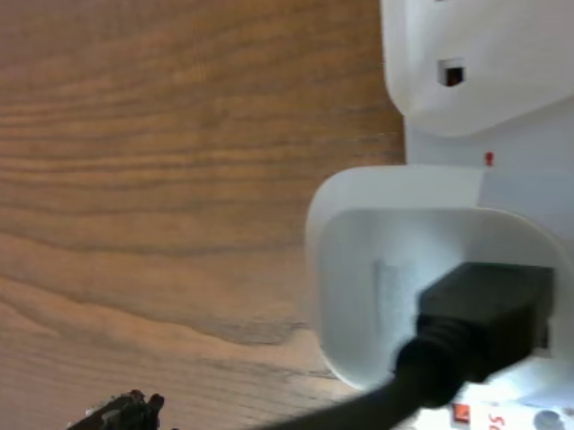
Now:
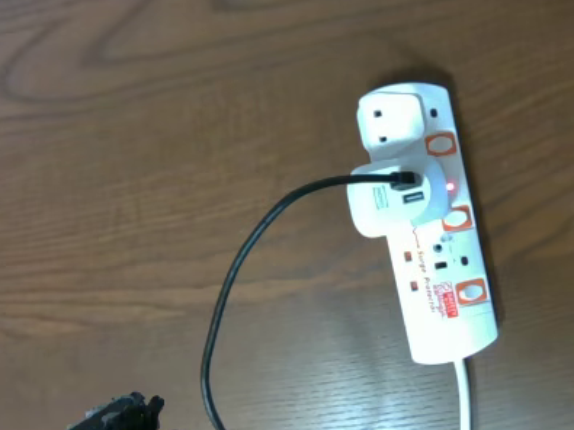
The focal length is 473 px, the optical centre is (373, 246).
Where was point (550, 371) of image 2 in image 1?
out of view
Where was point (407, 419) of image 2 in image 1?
out of view
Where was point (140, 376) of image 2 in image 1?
[6, 404]
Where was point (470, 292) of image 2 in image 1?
out of view
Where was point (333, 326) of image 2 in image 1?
out of view
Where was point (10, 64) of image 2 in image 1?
out of view
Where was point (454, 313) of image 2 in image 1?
out of view
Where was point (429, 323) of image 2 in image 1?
out of view
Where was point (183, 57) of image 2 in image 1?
out of view
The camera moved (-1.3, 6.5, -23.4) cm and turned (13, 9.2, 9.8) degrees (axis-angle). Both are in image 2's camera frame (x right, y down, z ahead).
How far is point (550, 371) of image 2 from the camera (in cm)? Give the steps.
Same point in image 1: out of view, so can't triangulate
Depth ≈ 36.4 cm
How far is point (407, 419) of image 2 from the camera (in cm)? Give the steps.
Same point in image 1: out of view, so can't triangulate
Depth ≈ 39.0 cm
